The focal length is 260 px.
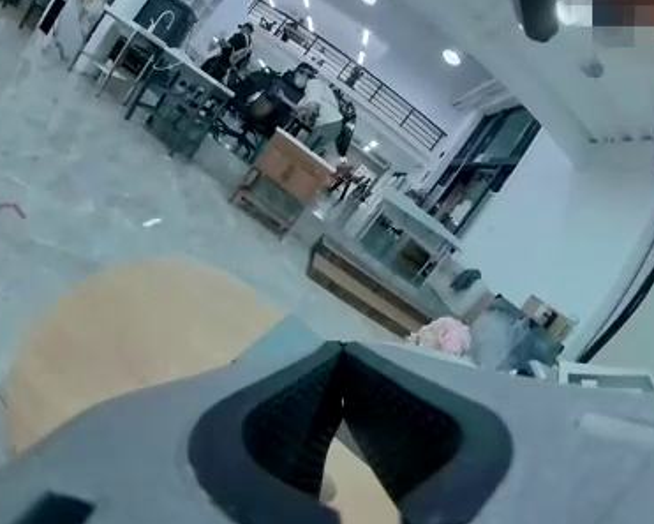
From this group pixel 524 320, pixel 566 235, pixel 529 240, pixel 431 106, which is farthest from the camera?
pixel 431 106

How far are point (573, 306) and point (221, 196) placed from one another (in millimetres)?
3226

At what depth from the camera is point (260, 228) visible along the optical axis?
2199mm

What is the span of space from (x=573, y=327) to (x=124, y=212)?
3.134 meters

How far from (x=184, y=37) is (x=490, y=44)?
141.23 inches

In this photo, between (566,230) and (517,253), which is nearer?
(566,230)

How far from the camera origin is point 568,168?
7.838 ft

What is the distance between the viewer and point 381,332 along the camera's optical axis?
205.9cm

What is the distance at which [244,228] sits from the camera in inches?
78.66

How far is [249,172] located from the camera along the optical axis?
2.100 meters

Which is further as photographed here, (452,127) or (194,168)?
(452,127)

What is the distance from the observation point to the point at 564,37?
3.925 ft

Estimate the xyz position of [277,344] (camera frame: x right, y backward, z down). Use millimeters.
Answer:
(-88, -473, 149)

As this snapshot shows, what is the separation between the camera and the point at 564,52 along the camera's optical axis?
4.353 ft

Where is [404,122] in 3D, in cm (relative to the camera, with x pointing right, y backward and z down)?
(144.8, -433.4, -256.4)

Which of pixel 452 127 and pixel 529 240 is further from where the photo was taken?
pixel 452 127

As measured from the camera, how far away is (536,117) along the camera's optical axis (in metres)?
2.112

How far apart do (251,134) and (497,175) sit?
424.3cm

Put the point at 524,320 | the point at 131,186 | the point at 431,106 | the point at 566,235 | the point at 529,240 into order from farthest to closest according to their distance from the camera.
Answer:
the point at 431,106
the point at 529,240
the point at 566,235
the point at 524,320
the point at 131,186

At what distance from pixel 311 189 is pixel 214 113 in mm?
1312

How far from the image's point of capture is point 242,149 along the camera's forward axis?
9.023 feet

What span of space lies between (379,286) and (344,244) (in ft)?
1.910

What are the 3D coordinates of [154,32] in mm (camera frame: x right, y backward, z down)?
(-1990, -1958, -2414)
